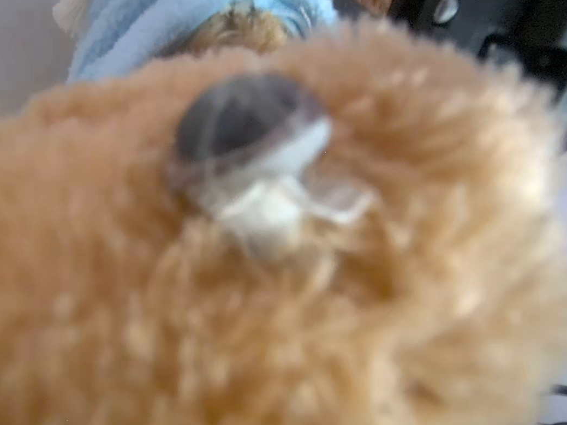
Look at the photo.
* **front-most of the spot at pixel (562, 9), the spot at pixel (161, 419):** spot at pixel (161, 419)
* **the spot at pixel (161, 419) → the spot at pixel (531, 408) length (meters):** 0.051
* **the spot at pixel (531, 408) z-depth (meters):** 0.059
